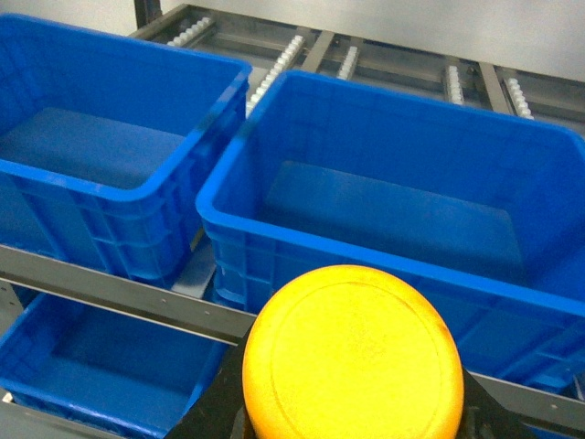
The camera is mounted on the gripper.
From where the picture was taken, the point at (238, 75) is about 20 inches away.
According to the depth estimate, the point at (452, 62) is 41 inches from the camera.
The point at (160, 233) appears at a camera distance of 15 inches.
